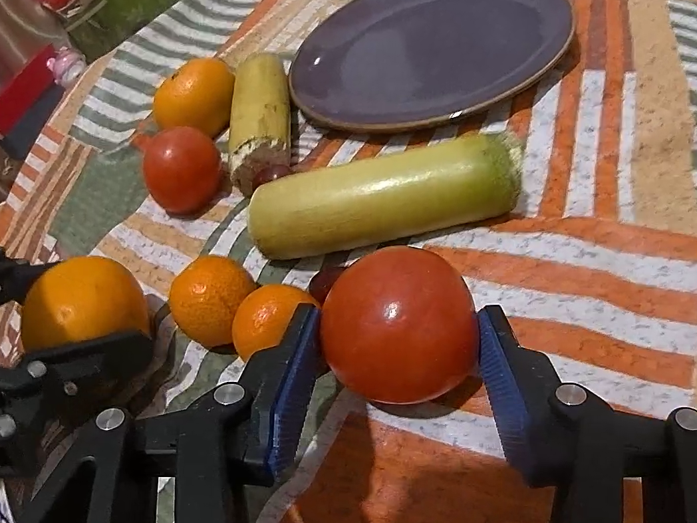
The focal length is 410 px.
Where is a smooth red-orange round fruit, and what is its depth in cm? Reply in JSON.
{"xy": [398, 327], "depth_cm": 9.6}
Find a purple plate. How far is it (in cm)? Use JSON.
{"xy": [431, 47], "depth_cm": 25.5}
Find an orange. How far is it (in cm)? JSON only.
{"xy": [206, 293], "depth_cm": 13.7}
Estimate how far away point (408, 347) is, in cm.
9.5
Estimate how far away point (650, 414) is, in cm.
10.4
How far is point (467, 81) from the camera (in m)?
0.220
